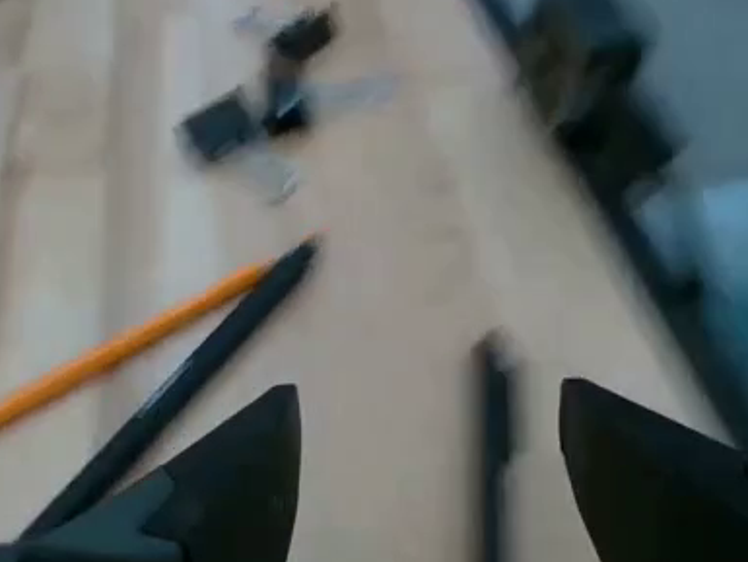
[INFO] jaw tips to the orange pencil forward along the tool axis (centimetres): 9
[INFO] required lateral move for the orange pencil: left
